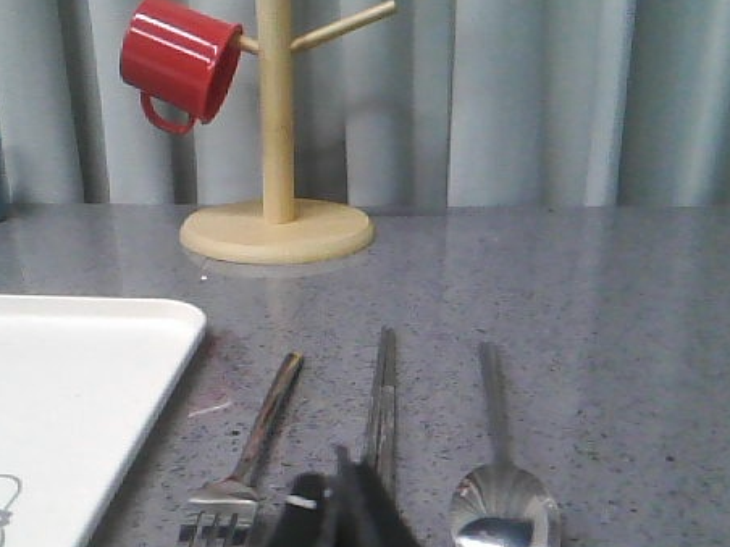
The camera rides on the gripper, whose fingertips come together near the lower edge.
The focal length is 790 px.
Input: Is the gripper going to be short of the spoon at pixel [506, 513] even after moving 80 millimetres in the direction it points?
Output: yes
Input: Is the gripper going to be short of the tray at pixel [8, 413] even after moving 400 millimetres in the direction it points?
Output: no
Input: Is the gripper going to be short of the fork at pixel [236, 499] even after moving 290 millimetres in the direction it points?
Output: no
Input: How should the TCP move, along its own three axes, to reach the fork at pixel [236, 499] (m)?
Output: The TCP reaches the fork at pixel [236, 499] after a tool-frame translation of 0.035 metres left, 0.089 metres down and 0.141 metres forward.
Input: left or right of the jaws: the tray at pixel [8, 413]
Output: Left, judging by the image.
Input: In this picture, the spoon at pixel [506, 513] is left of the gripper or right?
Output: Right, no doubt.
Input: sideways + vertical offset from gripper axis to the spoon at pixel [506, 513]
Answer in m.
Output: The gripper should go 0.058 metres right and 0.088 metres down.
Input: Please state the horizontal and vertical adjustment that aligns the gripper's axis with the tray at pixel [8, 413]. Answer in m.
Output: To center the tray at pixel [8, 413] on the tool axis, the gripper moves 0.143 metres left and 0.093 metres down.
